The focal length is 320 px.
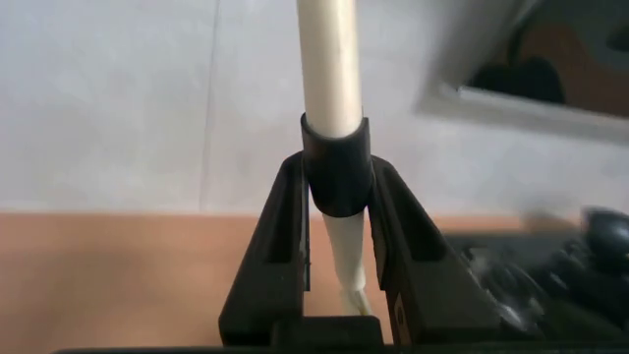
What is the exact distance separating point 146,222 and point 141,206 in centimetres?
4.0

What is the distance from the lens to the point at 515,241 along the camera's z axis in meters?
0.875

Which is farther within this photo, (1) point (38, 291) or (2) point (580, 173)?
(2) point (580, 173)

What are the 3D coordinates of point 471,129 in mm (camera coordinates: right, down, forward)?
(374, -123, 760)

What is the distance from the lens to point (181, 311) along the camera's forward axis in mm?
486

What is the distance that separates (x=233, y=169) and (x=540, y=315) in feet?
2.266

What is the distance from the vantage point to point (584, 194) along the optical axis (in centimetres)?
111.7

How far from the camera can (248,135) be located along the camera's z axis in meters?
0.595

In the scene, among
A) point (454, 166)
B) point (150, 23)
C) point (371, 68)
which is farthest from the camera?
point (454, 166)

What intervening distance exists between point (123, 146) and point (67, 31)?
0.180 metres

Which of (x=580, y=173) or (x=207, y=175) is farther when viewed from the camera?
(x=580, y=173)

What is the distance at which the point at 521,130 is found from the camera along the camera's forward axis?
81.2 centimetres

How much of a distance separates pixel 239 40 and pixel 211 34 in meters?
0.041

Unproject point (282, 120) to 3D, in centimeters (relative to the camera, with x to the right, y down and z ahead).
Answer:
(-5.7, -11.3, 59.9)

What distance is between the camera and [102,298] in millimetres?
467

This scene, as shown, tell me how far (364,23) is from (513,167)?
2.113 feet

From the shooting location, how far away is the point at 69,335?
0.417m

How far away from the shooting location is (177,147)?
0.569m

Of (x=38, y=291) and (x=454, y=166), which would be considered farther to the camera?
(x=454, y=166)

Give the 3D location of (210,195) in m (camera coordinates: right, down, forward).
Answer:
(-0.208, 0.028, 0.654)

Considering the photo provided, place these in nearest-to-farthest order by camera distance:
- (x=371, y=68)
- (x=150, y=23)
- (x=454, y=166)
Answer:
1. (x=150, y=23)
2. (x=371, y=68)
3. (x=454, y=166)

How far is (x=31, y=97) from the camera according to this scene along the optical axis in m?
0.456

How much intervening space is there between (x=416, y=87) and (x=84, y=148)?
0.607 m
